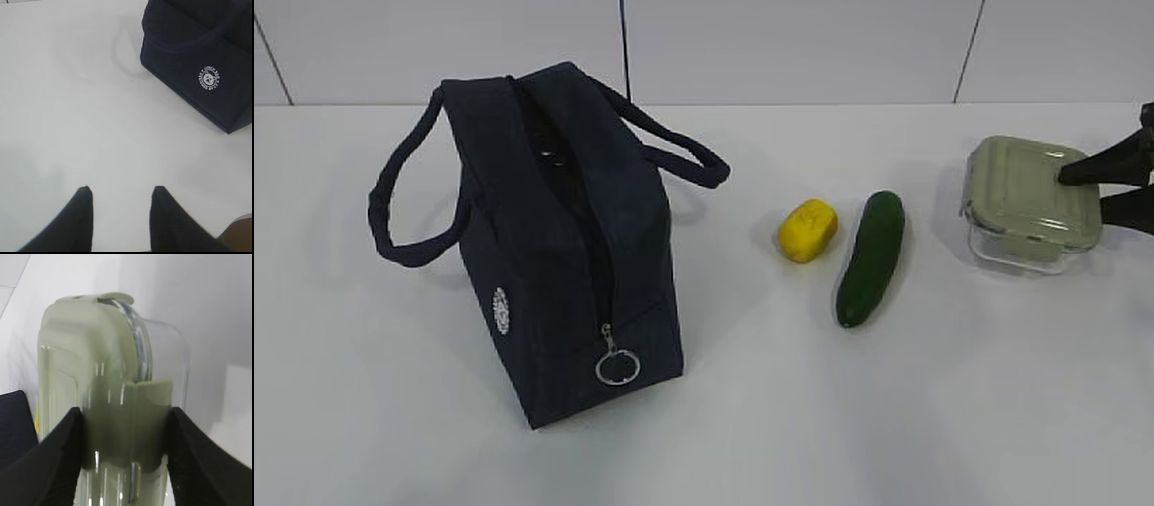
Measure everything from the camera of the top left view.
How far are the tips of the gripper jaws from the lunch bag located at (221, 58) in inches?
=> 12.7
